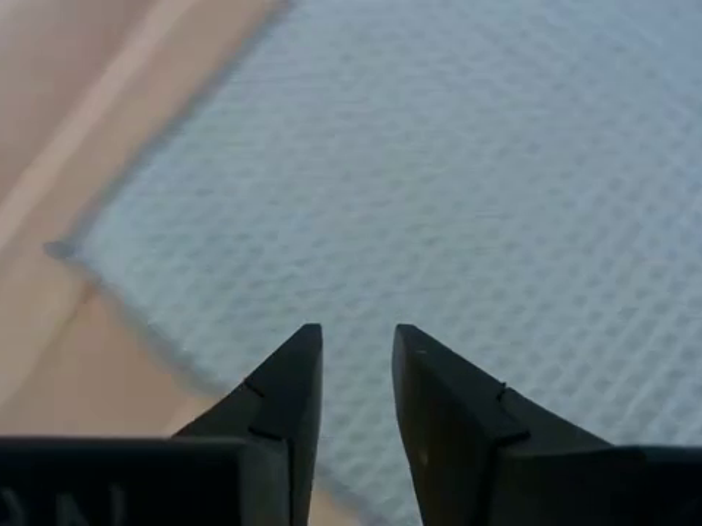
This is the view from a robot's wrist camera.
(1) What's the depth of the spot at pixel (x=312, y=247) in this frame in mm? Number only.
Solution: 157
(2) What distance separates the spot at pixel (x=312, y=247) from the spot at pixel (x=160, y=199) in mm? Number only.
Solution: 55
(3) Could you work out the distance between the spot at pixel (x=310, y=354) and the spot at pixel (x=3, y=56) in mm? Number only.
Solution: 172
(4) Out of the spot at pixel (x=310, y=354) and the spot at pixel (x=3, y=56), which one is the farther away?
Solution: spot at pixel (x=3, y=56)
(5) Distance of the spot at pixel (x=51, y=348) from the lens in mm? Number only.
Solution: 151
(6) What's the z-distance of the spot at pixel (x=146, y=225) from the camera in mm? Number only.
Solution: 157
(7) Where along the depth axis is the spot at pixel (x=117, y=349), counting from the camera in mm? Number only.
Solution: 151
(8) Can you measure the spot at pixel (x=146, y=225) to the spot at pixel (x=117, y=349) in mm? Number only.
Solution: 43
